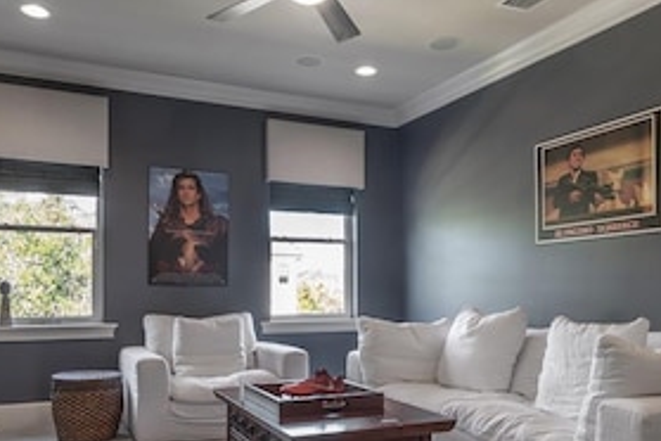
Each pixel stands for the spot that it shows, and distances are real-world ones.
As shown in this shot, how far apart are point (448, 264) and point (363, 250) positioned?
91 centimetres

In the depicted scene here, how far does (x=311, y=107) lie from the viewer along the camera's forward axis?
5.76 meters

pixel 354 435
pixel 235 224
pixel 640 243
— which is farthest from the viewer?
pixel 235 224

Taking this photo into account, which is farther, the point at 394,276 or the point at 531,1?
the point at 394,276

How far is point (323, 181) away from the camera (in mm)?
5702

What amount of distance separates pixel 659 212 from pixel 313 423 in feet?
7.52

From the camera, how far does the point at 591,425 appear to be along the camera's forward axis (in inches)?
95.2

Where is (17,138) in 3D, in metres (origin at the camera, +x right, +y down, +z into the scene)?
(-2.30, -0.56, 4.66)

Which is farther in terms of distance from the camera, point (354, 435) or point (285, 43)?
point (285, 43)

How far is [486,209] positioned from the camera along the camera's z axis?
488 cm

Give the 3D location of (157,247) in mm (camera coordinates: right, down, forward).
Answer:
(-1416, 254, 5058)

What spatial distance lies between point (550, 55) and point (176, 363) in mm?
3411

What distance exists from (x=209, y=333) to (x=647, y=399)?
10.5 ft

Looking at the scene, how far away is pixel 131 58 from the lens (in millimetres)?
4762

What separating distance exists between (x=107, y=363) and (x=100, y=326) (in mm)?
312

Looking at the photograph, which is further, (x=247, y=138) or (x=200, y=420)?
(x=247, y=138)

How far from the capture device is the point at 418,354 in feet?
13.6

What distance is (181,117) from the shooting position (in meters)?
5.28

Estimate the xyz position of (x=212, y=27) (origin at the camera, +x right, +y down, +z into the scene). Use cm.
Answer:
(-77, -120, 421)

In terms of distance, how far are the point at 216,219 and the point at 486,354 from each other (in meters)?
2.57

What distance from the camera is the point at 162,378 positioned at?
4014 millimetres

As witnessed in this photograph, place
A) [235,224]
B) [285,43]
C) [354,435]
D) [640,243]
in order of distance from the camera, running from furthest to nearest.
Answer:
[235,224], [285,43], [640,243], [354,435]

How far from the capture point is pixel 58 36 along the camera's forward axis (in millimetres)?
4392
